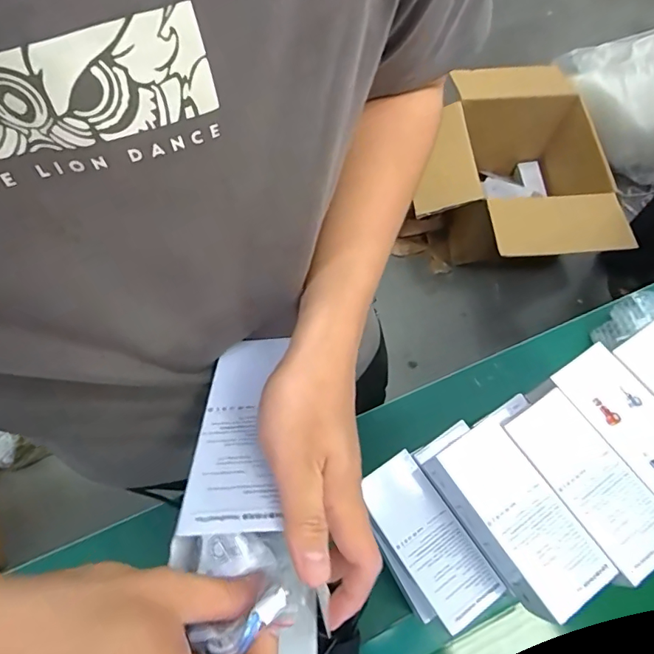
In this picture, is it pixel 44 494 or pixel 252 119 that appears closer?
pixel 252 119

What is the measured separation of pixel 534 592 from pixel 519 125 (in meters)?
1.808

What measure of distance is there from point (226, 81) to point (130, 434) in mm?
264

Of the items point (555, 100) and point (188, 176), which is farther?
point (555, 100)

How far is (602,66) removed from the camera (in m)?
1.921

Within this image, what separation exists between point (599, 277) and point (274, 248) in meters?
1.772

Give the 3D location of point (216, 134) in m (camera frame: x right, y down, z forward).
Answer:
(-0.045, -0.078, 0.187)

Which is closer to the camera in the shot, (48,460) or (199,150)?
(199,150)

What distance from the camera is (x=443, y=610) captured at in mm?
443

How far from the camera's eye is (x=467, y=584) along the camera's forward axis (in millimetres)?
452

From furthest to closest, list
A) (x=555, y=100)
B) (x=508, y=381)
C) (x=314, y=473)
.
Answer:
(x=555, y=100), (x=508, y=381), (x=314, y=473)

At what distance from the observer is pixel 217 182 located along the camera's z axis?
0.206 metres

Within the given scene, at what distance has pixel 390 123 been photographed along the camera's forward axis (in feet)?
1.073

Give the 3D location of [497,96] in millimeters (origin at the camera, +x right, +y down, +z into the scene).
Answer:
(688, -929, 1856)

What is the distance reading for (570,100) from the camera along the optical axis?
1580 millimetres

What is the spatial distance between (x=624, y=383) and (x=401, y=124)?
0.343 metres

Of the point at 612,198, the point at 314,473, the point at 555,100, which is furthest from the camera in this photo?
the point at 555,100

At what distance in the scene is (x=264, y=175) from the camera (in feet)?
0.701

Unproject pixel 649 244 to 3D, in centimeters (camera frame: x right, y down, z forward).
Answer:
(108.5, -27.6, 154.8)

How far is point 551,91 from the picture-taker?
1.738 meters

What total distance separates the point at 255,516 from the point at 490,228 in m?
1.227

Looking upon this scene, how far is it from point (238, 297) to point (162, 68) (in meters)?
0.149

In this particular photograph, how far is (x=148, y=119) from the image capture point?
0.565ft
